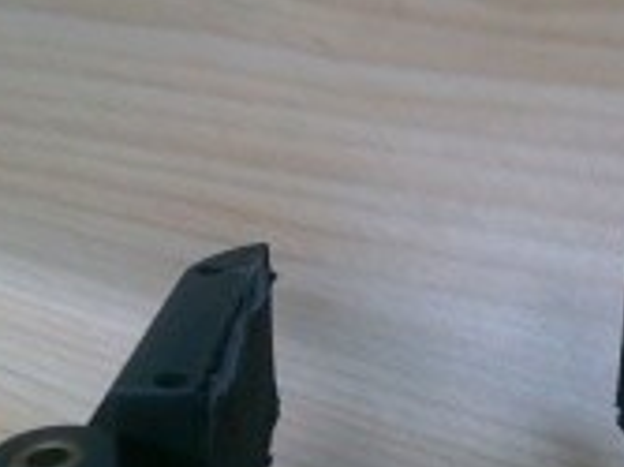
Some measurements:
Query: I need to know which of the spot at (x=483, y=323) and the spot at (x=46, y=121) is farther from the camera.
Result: spot at (x=46, y=121)
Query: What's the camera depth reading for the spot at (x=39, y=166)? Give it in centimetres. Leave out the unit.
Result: 15.2
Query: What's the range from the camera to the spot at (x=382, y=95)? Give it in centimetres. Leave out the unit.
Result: 15.4
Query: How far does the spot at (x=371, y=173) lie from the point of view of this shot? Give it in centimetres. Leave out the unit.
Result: 14.5
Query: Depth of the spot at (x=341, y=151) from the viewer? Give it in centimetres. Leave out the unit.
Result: 14.8
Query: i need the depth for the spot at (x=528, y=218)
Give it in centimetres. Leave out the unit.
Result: 13.7
